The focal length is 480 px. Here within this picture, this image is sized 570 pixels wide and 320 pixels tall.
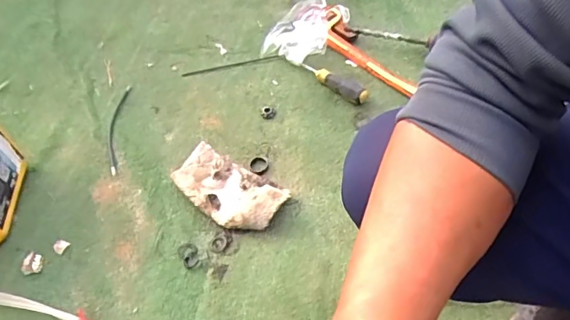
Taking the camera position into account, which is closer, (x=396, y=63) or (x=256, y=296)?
(x=256, y=296)

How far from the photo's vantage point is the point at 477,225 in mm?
286

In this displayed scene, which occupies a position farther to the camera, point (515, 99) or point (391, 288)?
point (515, 99)

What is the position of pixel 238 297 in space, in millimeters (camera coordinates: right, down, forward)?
(-63, 186, 651)

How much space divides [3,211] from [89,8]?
1.753 ft

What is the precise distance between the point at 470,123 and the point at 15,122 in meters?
0.86

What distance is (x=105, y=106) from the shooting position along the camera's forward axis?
90.3 centimetres

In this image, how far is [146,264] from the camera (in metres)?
0.70

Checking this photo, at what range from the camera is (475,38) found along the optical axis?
28.6 centimetres

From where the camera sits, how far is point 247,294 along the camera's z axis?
2.142ft

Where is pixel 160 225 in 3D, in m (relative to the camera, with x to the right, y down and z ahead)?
(-0.190, 0.099, 0.735)

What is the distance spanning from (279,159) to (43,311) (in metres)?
0.41

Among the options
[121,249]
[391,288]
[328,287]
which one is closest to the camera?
[391,288]

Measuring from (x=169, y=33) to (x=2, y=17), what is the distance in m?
0.42

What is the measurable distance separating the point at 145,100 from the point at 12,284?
0.39 meters

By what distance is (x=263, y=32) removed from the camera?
39.71 inches

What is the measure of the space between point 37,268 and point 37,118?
0.33 metres

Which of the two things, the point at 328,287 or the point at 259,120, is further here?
the point at 259,120

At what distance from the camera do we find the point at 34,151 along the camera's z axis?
0.84 meters

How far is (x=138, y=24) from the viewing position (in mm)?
1102

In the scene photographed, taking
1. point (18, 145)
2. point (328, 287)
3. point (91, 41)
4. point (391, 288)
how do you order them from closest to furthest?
1. point (391, 288)
2. point (328, 287)
3. point (18, 145)
4. point (91, 41)

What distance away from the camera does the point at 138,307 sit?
26.06 inches

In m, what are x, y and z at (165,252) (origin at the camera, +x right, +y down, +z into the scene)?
(-0.176, 0.137, 0.709)
